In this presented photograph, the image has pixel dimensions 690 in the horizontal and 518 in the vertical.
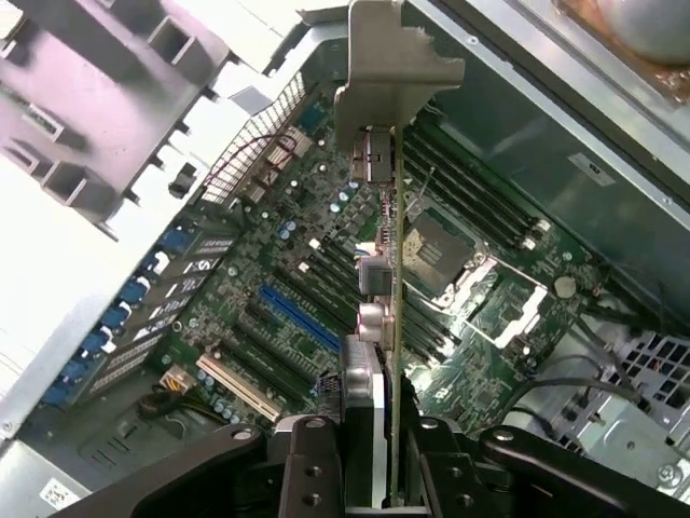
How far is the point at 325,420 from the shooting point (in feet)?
0.36

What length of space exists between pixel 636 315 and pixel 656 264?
4.03 inches

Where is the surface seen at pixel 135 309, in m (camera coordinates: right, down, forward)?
(-0.134, 0.029, 0.271)

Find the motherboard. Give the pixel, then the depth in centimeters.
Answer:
(268, 270), 37.8 centimeters

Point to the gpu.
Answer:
(395,249)

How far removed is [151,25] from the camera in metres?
0.38

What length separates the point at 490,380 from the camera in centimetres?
38.2

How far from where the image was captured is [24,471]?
9.34 inches

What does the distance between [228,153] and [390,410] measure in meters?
0.21

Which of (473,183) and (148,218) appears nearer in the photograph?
(148,218)

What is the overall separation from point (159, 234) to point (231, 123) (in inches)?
2.79

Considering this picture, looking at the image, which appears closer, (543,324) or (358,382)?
(358,382)

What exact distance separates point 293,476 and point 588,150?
0.23m

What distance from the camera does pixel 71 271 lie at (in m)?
0.40

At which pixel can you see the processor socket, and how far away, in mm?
[449,254], 375 mm

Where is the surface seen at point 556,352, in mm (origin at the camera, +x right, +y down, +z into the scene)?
(194, 81, 385)

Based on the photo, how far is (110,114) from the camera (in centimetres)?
38.4

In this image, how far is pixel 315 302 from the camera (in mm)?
371

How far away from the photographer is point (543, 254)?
377 mm

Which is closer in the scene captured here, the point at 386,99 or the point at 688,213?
the point at 386,99
